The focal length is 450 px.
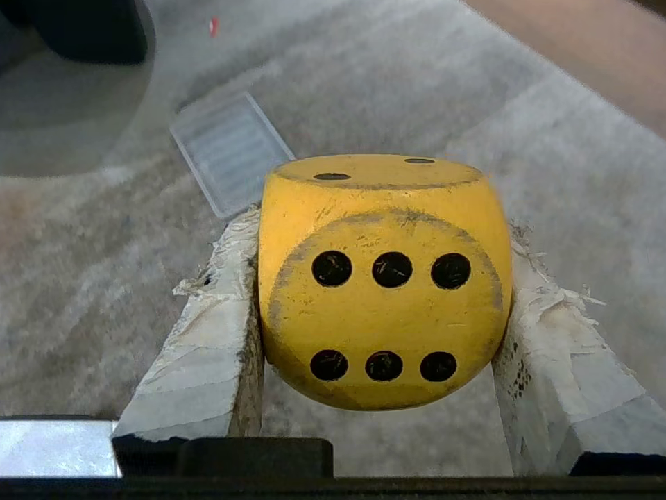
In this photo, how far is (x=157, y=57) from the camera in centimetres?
105.9

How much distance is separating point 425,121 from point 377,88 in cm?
13.6

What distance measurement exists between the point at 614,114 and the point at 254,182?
2.419ft

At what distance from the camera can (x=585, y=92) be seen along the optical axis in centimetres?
93.7

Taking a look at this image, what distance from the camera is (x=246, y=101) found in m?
0.970

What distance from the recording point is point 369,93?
966mm

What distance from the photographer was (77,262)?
0.808 m

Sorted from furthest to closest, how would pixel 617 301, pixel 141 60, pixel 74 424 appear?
1. pixel 141 60
2. pixel 617 301
3. pixel 74 424

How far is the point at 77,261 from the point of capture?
81.0 cm

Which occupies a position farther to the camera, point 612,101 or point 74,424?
point 612,101

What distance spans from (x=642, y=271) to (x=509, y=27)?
64.7cm

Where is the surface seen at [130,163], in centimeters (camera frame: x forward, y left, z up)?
(90.9, 41.4, 17.5)

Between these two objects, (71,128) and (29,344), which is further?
(71,128)

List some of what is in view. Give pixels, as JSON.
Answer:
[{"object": "yellow die", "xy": [382, 278]}]

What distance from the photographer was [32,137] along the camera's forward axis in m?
0.962

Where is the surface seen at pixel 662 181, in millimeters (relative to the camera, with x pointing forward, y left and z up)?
(826, -615, 128)

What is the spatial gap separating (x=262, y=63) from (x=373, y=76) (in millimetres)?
258

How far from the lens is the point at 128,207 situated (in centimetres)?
85.8
